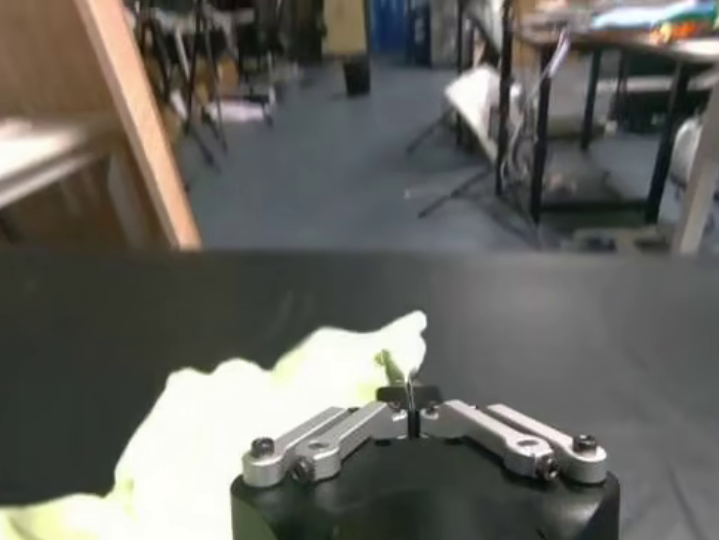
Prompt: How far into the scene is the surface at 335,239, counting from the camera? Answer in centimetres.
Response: 220.5 centimetres

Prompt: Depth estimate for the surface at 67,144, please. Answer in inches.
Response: 35.2 inches

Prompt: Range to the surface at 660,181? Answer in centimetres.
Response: 188.5 centimetres

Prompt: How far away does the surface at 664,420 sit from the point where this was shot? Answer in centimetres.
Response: 22.5 centimetres

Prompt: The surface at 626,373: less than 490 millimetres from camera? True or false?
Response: True

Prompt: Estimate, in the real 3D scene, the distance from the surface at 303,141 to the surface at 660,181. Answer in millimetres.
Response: 2437 millimetres

